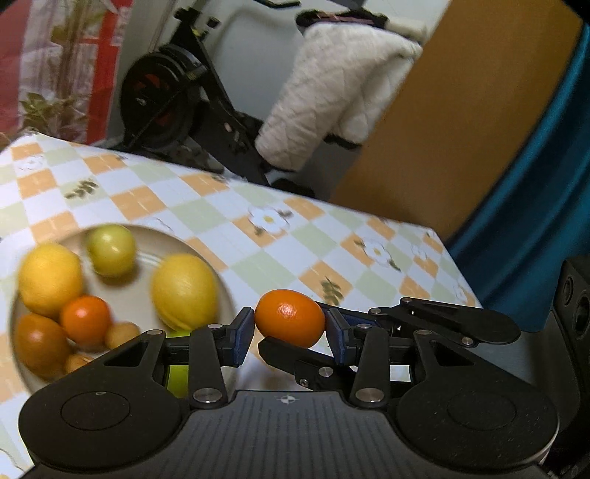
Input: how far past pixel (115, 202) is pixel (176, 51), depth-wise
Give it in centimeters. Number only.
Output: 51.8
Input: how far past pixel (271, 248) is pixel (413, 137), depth-wise
Give it in centimeters. Number only.
Output: 18.6
Input: how far past pixel (476, 66) is pixel (167, 45), depth-wise
Give it in centimeters. Number only.
Output: 41.6
Input: Can you tell how far pixel (128, 284) is from the camera? Give it in centimeters. Number only.
Output: 21.3
Input: In three-dimensional space, how far apart are pixel (271, 248) and pixel (167, 45)? Give it in centimeters. Number only.
Output: 102.9
Input: Next, the distance between pixel (413, 137) and pixel (476, 66). Give it in centimeters. Number only.
Output: 23.2
Input: What is the direct line distance between pixel (115, 202) and pixel (128, 284)? Give it in centimeters. Number only.
Output: 12.4
